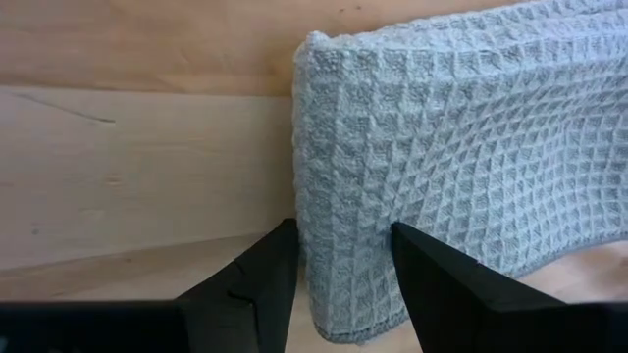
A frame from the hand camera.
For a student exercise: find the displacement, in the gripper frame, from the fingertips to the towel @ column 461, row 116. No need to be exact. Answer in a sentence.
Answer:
It's 3 cm to the right, 4 cm up and 0 cm back.
